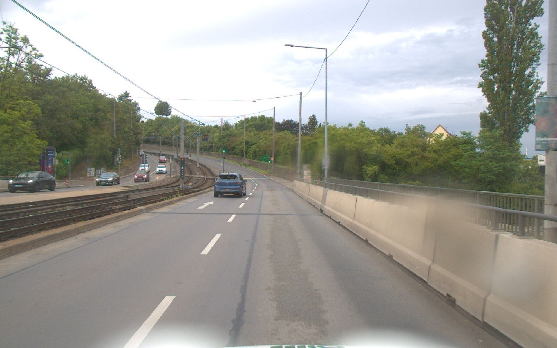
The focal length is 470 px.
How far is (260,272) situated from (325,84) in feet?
99.4

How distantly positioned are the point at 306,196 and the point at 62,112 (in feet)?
206

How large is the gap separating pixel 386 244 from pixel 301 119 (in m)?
52.0

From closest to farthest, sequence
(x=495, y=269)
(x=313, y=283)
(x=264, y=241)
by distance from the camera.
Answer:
(x=495, y=269) < (x=313, y=283) < (x=264, y=241)

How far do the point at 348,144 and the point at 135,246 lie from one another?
115ft

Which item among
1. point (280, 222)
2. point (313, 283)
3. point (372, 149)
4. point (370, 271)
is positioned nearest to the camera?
point (313, 283)

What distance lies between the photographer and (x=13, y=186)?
37.9 m

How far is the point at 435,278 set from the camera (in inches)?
256

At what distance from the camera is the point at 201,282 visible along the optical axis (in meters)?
6.74

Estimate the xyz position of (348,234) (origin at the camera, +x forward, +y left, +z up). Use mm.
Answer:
(11753, -1633, -1518)

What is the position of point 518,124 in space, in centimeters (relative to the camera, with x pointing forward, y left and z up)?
(5298, -2665, 501)

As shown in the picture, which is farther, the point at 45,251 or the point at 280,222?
the point at 280,222

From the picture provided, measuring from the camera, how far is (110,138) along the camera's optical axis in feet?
251

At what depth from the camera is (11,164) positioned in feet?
139

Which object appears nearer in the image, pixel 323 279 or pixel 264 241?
pixel 323 279

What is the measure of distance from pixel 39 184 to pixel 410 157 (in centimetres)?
3499

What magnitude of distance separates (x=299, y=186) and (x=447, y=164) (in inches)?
910

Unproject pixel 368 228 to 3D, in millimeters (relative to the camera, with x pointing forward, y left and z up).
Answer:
(10828, -1977, -1254)

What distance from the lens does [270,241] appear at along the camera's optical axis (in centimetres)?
1041

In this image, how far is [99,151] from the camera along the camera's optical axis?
7461 cm

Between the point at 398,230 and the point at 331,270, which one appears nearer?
the point at 331,270

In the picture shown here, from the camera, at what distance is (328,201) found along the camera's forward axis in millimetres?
18209

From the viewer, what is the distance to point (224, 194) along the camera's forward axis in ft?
90.8
